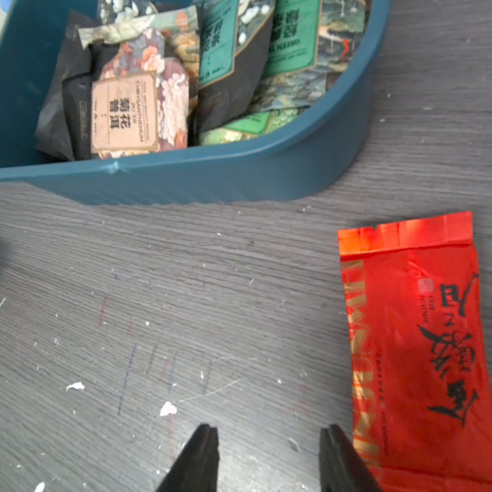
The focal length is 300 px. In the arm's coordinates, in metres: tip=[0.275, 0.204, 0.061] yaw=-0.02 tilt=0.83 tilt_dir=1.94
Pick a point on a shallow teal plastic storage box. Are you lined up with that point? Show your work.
Shallow teal plastic storage box: pixel (284, 165)
Spot straight below the gripper: (316, 415)
Error right in the picture ≈ 0.004 m
Error up in the picture ≈ 0.091 m
Picture right, in the arm's axes = (cos(yaw), sin(yaw)) = (cos(-0.02), sin(-0.02)) = (1.000, -0.020)
Picture up, in the arm's axes = (-sin(yaw), cos(yaw)) = (0.020, 1.000)
Move = error right × picture right + error up × picture up = 0.004 × (1.000, -0.020) + 0.091 × (0.020, 1.000) = (0.006, 0.091) m
Target = tip + move = (0.275, 0.204) + (0.006, 0.091) = (0.281, 0.295) m
Length of the move = √(0.006² + 0.091²) = 0.091 m
Lined up (within 0.02 m)? 0.091 ≥ 0.02, so no
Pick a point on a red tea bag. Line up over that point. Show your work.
Red tea bag: pixel (429, 440)
Spot straight below the gripper: (316, 415)
Error right in the picture ≈ 0.045 m
Error up in the picture ≈ -0.004 m
Picture right, in the arm's axes = (cos(yaw), sin(yaw)) = (cos(-0.02), sin(-0.02)) = (1.000, -0.020)
Picture up, in the arm's axes = (-sin(yaw), cos(yaw)) = (0.020, 1.000)
Move = error right × picture right + error up × picture up = 0.045 × (1.000, -0.020) + (-0.004) × (0.020, 1.000) = (0.045, -0.005) m
Target = tip + move = (0.275, 0.204) + (0.045, -0.005) = (0.320, 0.199) m
Length of the move = √(0.045² + (-0.005)²) = 0.045 m
Lined up before moving (within 0.02 m)? 0.045 ≥ 0.02, so no
